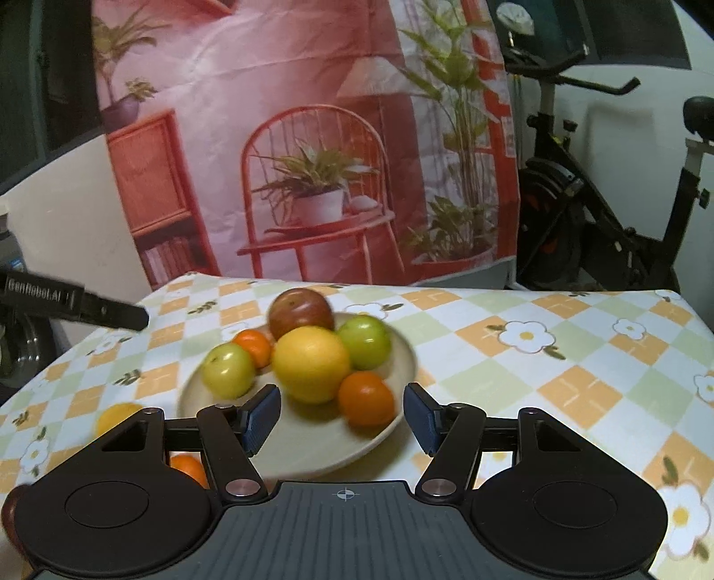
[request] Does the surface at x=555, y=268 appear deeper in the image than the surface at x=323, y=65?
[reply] yes
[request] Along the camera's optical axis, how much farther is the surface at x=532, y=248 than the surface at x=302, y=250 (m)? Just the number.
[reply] 0.196
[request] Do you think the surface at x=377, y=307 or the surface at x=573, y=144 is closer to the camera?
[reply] surface at x=377, y=307
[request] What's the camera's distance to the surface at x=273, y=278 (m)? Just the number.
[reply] 0.943
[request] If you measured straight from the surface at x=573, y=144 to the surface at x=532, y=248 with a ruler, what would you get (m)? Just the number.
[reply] 0.523
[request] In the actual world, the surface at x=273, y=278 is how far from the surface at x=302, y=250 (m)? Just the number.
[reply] 0.113
